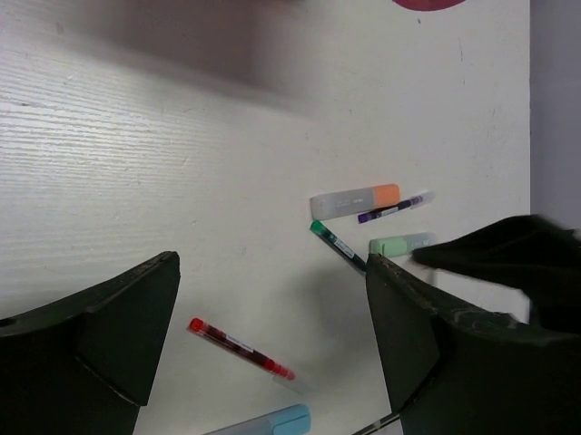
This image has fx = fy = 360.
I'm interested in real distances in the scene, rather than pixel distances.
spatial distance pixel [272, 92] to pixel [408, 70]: 22 cm
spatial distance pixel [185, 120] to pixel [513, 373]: 25 cm
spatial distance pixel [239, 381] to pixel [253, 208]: 14 cm
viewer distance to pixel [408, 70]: 43 cm
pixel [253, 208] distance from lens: 30 cm
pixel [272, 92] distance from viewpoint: 31 cm
